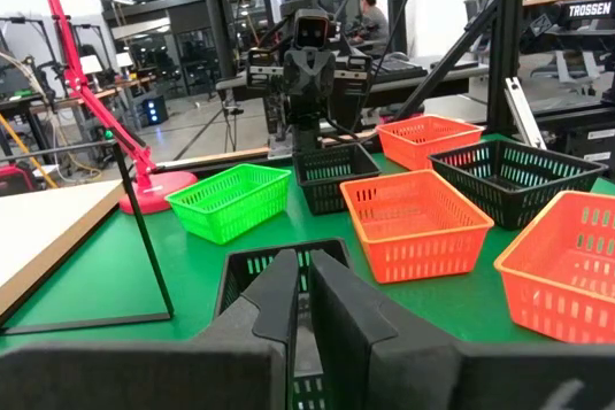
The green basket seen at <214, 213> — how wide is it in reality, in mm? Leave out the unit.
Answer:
171
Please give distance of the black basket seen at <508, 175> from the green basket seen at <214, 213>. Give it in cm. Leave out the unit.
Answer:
41.6
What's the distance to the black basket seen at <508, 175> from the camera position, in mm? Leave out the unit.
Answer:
523
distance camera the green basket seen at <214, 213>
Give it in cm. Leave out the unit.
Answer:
48.0
